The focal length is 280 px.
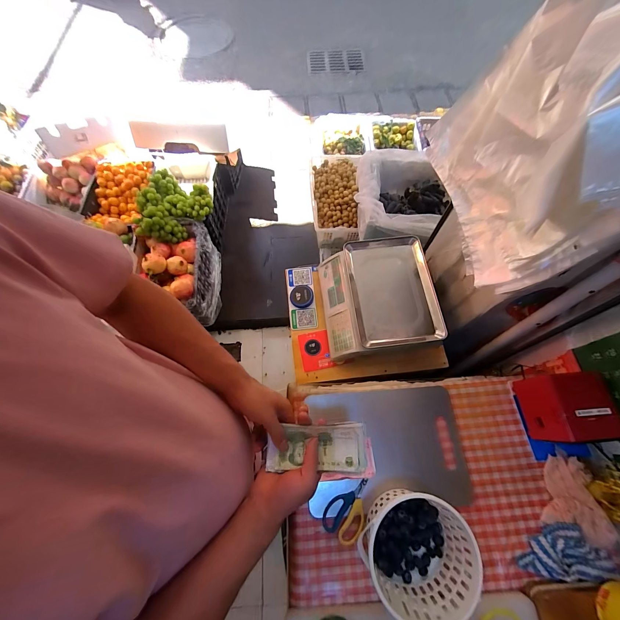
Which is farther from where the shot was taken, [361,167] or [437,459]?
[361,167]

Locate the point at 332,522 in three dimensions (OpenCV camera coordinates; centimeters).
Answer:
(4.4, 42.5, 55.9)

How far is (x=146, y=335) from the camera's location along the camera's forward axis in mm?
403

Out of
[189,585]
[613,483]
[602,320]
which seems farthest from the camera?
[602,320]

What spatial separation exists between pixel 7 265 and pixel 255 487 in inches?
14.99

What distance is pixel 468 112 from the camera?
1.921ft

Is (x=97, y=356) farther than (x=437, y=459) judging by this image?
No

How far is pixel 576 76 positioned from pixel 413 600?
833mm

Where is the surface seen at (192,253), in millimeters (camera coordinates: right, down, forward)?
(-604, -292, 1438)

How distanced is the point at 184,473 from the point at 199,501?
5.4 centimetres

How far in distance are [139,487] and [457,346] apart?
1.089 m

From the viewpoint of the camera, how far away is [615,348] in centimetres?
55.0

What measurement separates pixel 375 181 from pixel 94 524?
3.878 ft

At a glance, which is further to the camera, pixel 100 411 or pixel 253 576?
pixel 253 576

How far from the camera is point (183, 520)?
31.1 cm

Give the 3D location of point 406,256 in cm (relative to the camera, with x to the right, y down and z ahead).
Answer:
(29.4, -16.4, 85.7)

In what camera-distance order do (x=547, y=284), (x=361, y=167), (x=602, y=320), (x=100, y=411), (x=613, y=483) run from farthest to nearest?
(x=361, y=167) → (x=547, y=284) → (x=602, y=320) → (x=613, y=483) → (x=100, y=411)

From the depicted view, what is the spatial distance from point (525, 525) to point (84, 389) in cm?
79.5

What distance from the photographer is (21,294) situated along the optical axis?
20.8 centimetres

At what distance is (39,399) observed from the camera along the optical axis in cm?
19.6

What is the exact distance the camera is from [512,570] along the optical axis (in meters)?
0.538

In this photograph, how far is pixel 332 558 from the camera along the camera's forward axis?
54.5cm

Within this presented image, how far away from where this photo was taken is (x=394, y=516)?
529 mm
